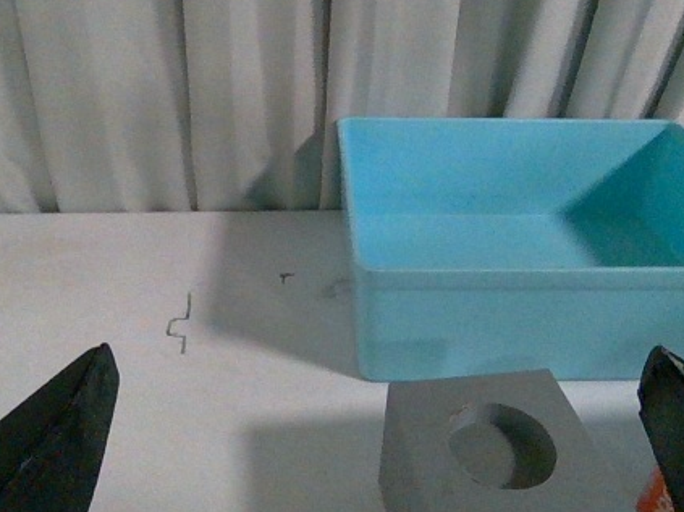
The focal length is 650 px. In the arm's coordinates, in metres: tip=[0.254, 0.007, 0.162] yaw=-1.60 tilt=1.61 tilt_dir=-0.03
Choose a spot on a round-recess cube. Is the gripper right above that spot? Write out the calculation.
Round-recess cube: at (494, 498)
Spot straight below the gripper: below the image
Gap right in the image: about 0.078 m
Gap up in the image: about 0.108 m
Image right, in the arm's axes = (cos(yaw), sin(yaw)) = (cos(-1.60), sin(-1.60)) = (-0.029, -1.000)
Image up, in the arm's axes = (-sin(yaw), cos(yaw)) = (1.000, -0.029)
Move = gap right * image right + gap up * image up = 0.078 * (-0.029, -1.000) + 0.108 * (1.000, -0.029) = (0.106, -0.081) m
Target = tip + move = (0.254, 0.007) + (0.106, -0.081) = (0.360, -0.074) m
Length of the move = sqrt(0.106^2 + (-0.081)^2) = 0.133 m
Lined up (within 0.02 m)? 0.133 >= 0.02, so no
